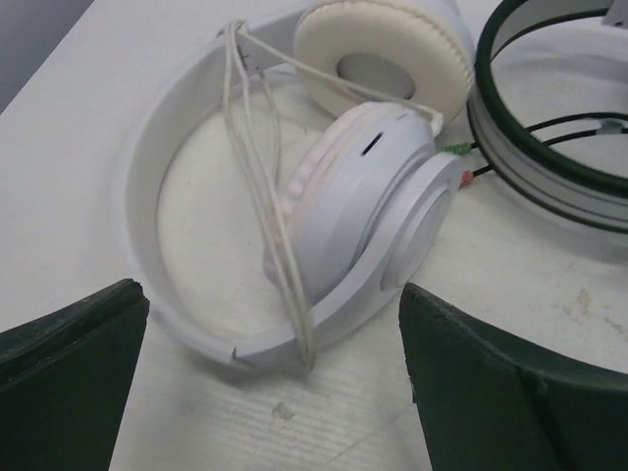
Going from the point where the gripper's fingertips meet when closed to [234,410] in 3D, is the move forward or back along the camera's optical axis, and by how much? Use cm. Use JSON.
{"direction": "forward", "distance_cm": 2.5}

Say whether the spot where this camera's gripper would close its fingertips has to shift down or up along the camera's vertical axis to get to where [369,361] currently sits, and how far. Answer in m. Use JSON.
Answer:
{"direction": "down", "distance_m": 0.036}

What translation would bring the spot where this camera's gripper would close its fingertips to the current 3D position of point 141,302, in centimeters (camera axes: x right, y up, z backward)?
(-4.3, -0.4, 0.7)

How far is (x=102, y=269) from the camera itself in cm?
20.5

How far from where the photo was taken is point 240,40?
8.89 inches

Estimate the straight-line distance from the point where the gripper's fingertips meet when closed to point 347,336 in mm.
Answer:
58

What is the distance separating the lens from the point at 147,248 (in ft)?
0.637

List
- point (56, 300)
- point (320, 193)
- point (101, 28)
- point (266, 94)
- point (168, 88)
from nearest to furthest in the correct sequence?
point (320, 193), point (56, 300), point (168, 88), point (266, 94), point (101, 28)

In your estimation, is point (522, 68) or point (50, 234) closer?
point (50, 234)

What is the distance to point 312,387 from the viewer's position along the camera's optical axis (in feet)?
0.587

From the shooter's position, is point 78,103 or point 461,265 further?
point 78,103

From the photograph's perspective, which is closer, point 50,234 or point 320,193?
point 320,193

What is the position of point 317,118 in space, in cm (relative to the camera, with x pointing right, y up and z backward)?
(0.2, 7.0, -25.5)

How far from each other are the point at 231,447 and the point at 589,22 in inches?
13.50

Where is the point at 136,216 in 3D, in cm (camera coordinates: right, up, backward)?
(-8.5, 0.9, -19.7)

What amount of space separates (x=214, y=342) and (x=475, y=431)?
95mm

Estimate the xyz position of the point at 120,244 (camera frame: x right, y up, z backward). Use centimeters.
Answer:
(-8.5, -0.4, -17.9)

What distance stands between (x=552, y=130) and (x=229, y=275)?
19.9cm

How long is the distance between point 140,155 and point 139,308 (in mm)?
103

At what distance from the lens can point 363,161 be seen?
0.461 ft

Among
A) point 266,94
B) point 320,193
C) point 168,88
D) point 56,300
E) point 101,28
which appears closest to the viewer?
point 320,193

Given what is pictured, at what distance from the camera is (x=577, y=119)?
0.835 ft

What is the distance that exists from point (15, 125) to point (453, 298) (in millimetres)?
278

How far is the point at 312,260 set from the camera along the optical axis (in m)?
0.139

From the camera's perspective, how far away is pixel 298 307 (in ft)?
0.463

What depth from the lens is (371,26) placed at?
18.6 centimetres

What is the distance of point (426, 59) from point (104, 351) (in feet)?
0.553
